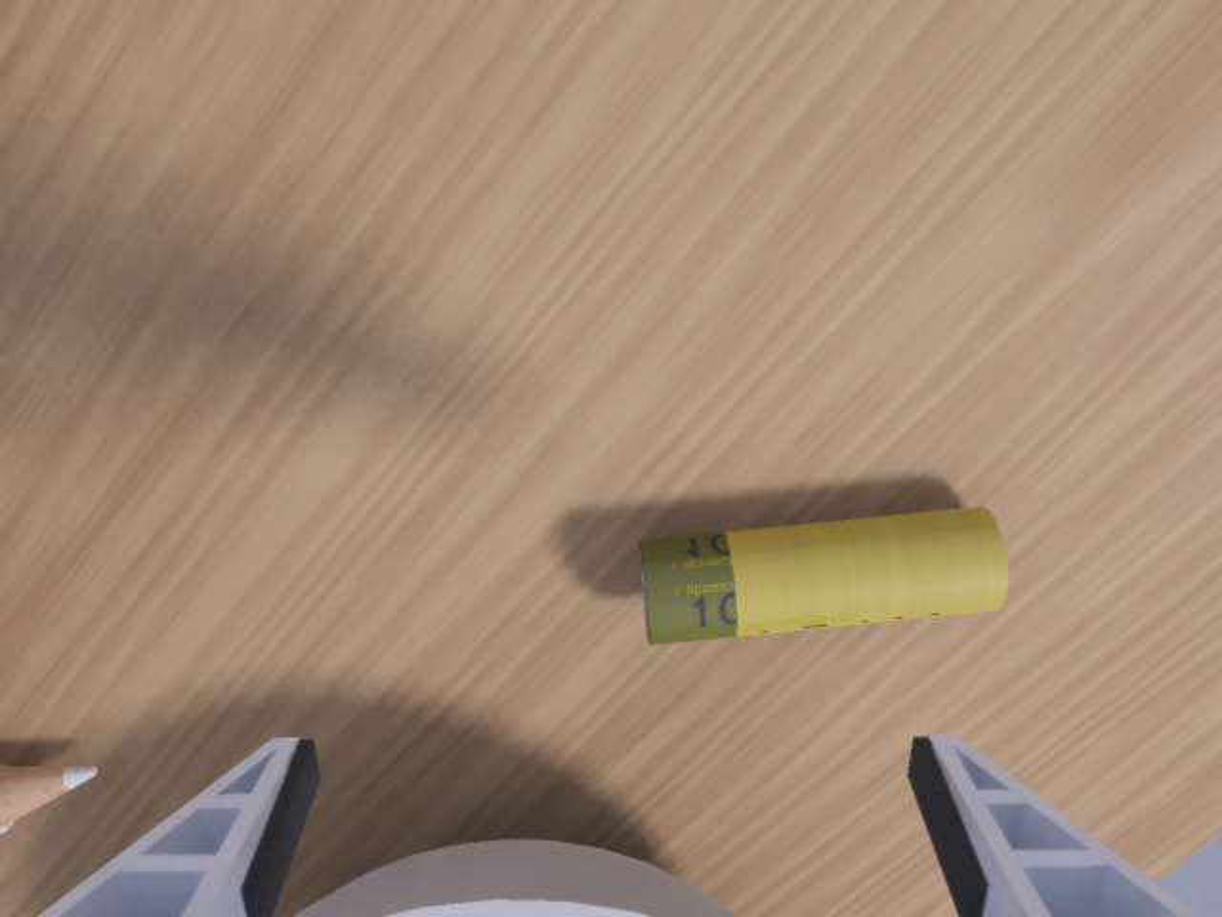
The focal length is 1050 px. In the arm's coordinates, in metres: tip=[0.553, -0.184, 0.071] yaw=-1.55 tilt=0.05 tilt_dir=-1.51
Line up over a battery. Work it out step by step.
Battery: at (821, 575)
Spot straight below the gripper: (596, 509)
Offset right in the picture ~ 0.043 m
Offset up in the picture ~ -0.005 m
Picture right, in the arm's axes = (cos(yaw), sin(yaw)) = (cos(-1.55), sin(-1.55)) = (0.021, -1.000)
Picture up, in the arm's axes = (-sin(yaw), cos(yaw)) = (1.000, 0.021)
Move = offset right * picture right + offset up * picture up = 0.043 * (0.021, -1.000) + (-0.005) * (1.000, 0.021) = (-0.004, -0.043) m
New position = tip + move = (0.553, -0.184) + (-0.004, -0.043) = (0.549, -0.227) m
Distance to move = sqrt((-0.004)**2 + (-0.043)**2) = 0.043 m
Lined up already (within 0.02 m)? 0.043 >= 0.02, so no
